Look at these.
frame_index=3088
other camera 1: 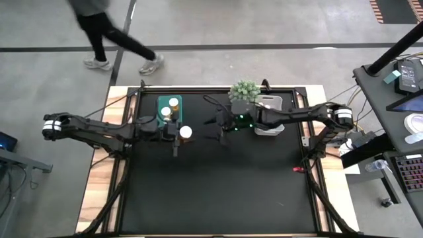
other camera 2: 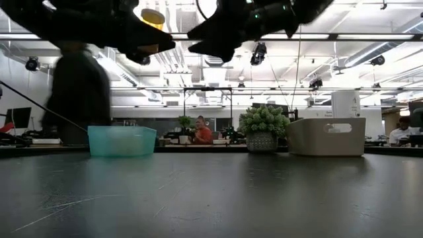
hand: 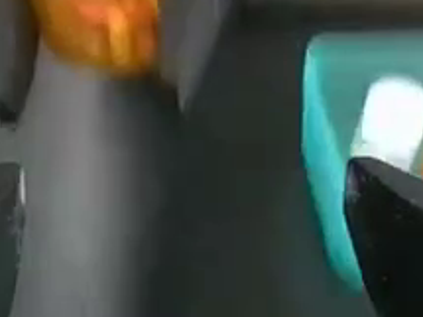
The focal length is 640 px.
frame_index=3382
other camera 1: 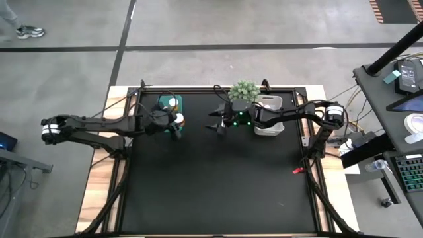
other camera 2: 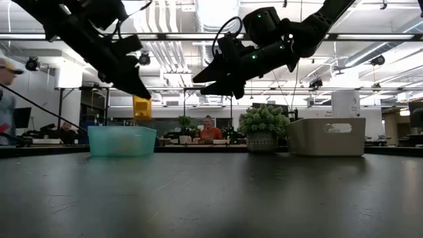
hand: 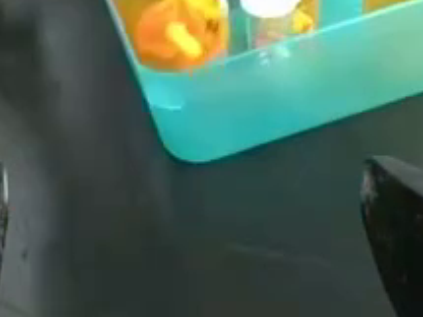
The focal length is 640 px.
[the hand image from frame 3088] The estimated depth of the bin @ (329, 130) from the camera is 33 cm.
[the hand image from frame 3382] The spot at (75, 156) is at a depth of 32 cm.
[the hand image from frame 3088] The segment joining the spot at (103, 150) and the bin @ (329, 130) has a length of 15 cm.
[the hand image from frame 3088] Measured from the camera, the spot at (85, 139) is 41 cm away.
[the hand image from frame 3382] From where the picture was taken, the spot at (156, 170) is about 31 cm away.
